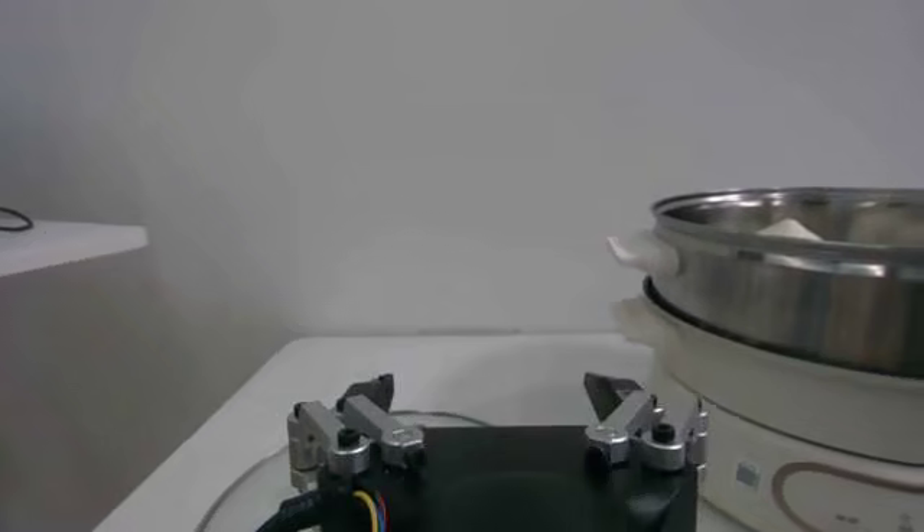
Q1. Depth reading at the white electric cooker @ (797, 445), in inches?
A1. About 11.6 inches.

